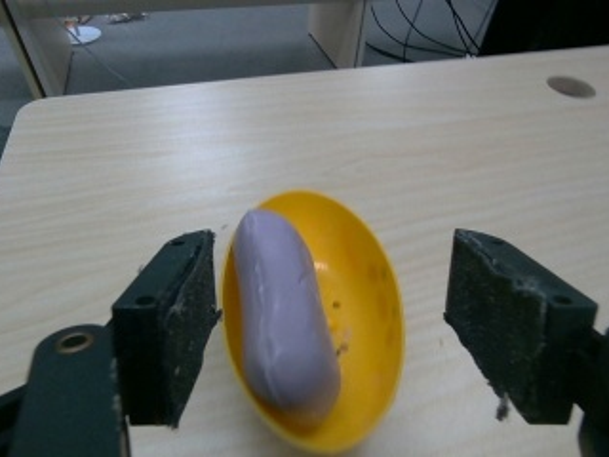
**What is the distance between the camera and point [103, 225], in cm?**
26.5

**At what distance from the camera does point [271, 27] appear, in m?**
1.959

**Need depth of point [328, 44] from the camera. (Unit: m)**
1.748

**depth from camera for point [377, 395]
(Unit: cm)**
16.1

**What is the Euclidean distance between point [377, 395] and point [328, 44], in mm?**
1799

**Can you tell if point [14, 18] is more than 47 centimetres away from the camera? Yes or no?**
yes

